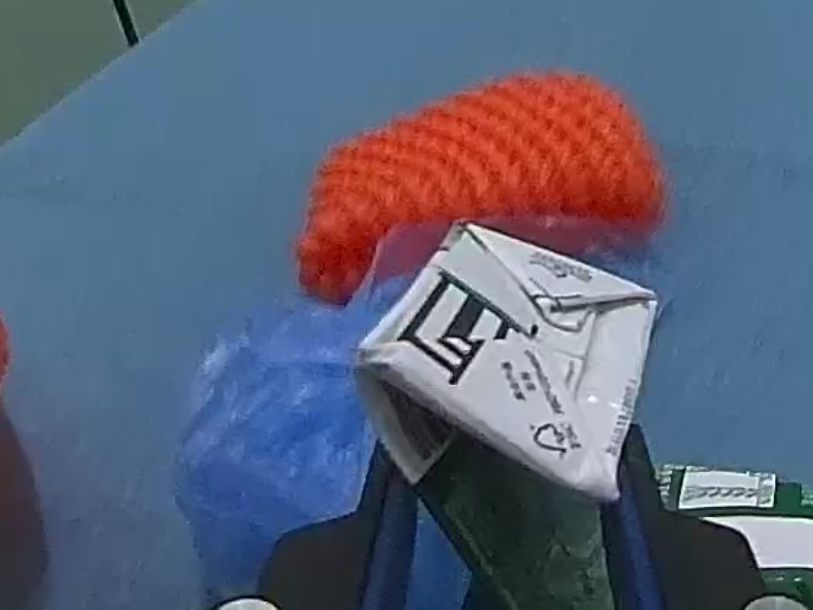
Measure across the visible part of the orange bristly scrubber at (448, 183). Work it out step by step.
Physical size ≈ 10.5 cm
Edges: (306, 217), (645, 136)
Size in the image = sqrt((645 - 306)^2 + (217 - 136)^2) = 349 px
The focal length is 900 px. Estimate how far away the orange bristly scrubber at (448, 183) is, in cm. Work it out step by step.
Depth = focal length * physical size / size in the image = 900 * 10.5 / 349 = 27.1 cm
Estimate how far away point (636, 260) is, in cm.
26.3
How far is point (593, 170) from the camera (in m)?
0.257
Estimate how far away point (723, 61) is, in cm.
35.9
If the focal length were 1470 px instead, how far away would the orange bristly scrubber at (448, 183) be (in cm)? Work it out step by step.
Depth = focal length * physical size / size in the image = 1470 * 10.5 / 349 = 44.2 cm
